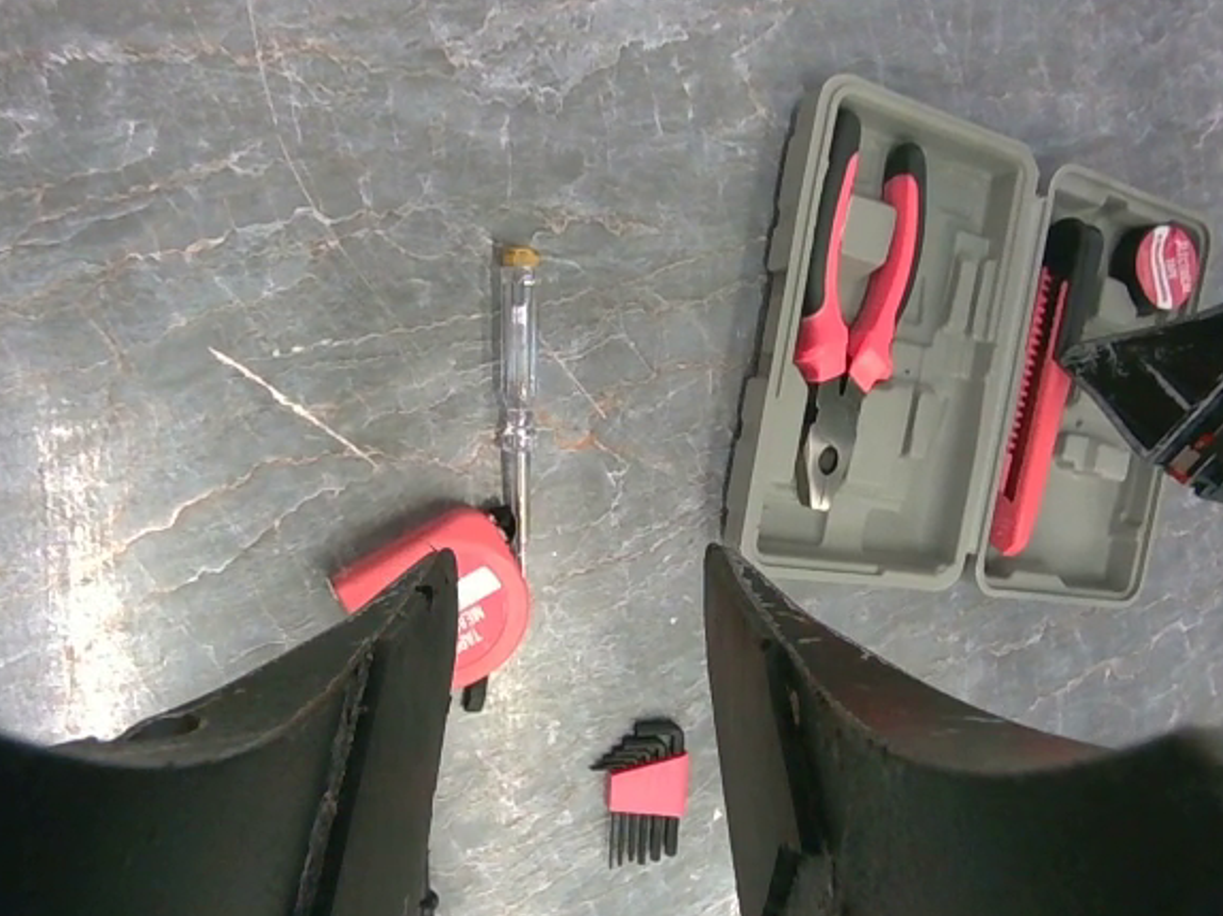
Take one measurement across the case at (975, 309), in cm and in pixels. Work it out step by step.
True size ≈ 20.0 cm
Edge pixels: (919, 587), (1010, 138)
Size in pixels = √((1010 − 919)² + (587 − 138)²) = 458 px
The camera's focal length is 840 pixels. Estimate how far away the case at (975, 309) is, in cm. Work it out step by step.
Depth = focal length × true size / size in pixels = 840 × 20.0 / 458 = 36.7 cm
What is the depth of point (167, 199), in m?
0.264
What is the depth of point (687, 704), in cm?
36.1
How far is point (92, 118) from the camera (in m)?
0.254
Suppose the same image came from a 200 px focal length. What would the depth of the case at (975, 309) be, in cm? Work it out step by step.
Depth = focal length × true size / size in pixels = 200 × 20.0 / 458 = 8.7 cm
